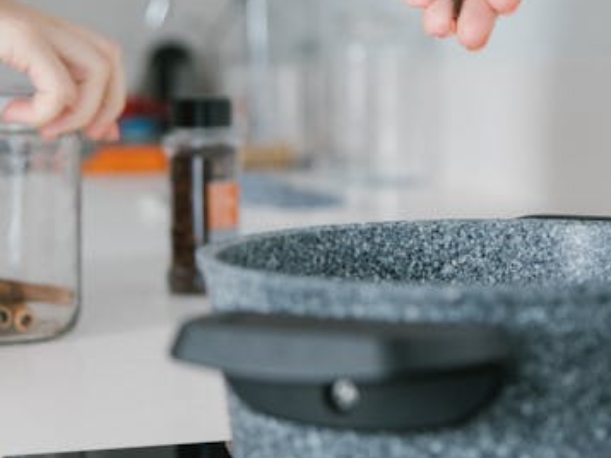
In the real world, how long is the black pot handle at pixel (x=353, y=366)? Use a full sentence.
From one end to the other, the black pot handle at pixel (x=353, y=366) is roughly 132 millimeters.

Can you measure the saucepan rim at pixel (x=521, y=289) to the gray speckled saucepan at pixel (x=486, y=387)? Use a full sentence.
The direct distance between the saucepan rim at pixel (x=521, y=289) and the gray speckled saucepan at pixel (x=486, y=387) works out to 44 millimeters.

i need the depth for the gray speckled saucepan
Use a full sentence.
The gray speckled saucepan lies at roughly 872 millimeters from the camera.

